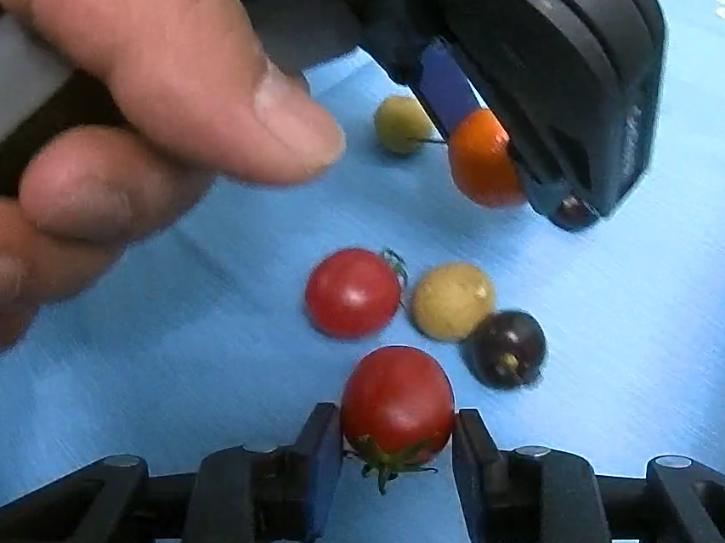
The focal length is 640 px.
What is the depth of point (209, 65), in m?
0.076
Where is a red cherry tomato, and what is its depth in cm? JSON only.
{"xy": [397, 404], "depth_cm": 13.6}
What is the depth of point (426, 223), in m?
0.254
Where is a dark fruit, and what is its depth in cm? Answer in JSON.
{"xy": [509, 349], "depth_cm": 19.9}
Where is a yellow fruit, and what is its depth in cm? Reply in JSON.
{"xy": [454, 301], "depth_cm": 20.7}
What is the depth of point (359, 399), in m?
0.140
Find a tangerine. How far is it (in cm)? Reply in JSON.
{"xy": [484, 161], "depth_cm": 21.2}
